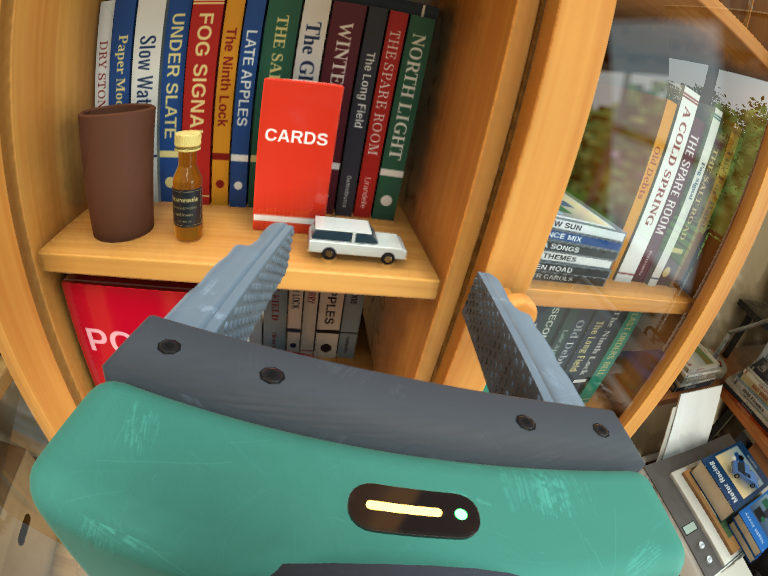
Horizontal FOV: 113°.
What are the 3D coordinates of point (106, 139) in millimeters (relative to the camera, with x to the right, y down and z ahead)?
(-193, -104, 210)

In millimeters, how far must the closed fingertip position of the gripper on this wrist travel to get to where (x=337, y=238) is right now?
108

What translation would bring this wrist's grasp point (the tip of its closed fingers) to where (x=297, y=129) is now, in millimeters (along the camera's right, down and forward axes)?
(-64, -111, 87)

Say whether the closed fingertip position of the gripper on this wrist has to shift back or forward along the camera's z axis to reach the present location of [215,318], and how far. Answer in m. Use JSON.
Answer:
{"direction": "back", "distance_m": 0.090}

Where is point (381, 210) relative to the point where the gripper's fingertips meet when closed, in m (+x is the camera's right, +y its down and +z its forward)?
(-0.001, -0.067, 0.189)

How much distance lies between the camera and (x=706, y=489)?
0.518 m

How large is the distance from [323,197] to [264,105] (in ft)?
0.289

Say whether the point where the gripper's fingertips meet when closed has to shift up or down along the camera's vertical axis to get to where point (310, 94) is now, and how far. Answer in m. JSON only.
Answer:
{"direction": "up", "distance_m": 0.134}

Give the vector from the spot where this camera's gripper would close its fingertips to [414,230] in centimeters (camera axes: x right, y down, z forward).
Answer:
(3.0, -4.7, 18.6)

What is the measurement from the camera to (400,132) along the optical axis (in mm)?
336

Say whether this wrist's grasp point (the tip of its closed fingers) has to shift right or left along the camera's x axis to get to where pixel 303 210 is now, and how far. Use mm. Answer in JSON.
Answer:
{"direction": "left", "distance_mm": 64}

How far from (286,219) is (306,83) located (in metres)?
0.111

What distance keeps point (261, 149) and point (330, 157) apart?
0.178ft

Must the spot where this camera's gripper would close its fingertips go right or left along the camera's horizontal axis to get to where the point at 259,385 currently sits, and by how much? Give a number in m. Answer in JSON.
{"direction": "left", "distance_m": 0.020}

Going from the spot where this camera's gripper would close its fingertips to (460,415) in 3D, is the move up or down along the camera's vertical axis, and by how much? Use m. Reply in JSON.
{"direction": "down", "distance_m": 0.032}

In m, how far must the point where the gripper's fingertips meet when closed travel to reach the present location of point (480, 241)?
0.116

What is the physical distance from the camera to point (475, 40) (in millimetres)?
245

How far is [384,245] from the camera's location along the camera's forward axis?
294 mm

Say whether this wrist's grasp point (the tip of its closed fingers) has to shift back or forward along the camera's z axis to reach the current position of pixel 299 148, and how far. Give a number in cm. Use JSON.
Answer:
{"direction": "forward", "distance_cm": 9.6}

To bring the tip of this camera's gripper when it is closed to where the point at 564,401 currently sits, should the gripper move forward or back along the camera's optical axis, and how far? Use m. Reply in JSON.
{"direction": "back", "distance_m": 0.086}
